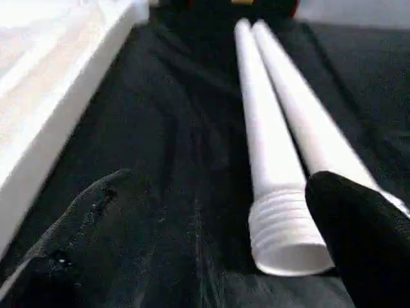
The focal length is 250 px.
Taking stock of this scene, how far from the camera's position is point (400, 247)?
2.16 inches

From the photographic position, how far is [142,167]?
244mm

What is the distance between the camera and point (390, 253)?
55 mm

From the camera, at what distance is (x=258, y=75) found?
306 mm

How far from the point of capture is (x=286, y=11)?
58.7 centimetres
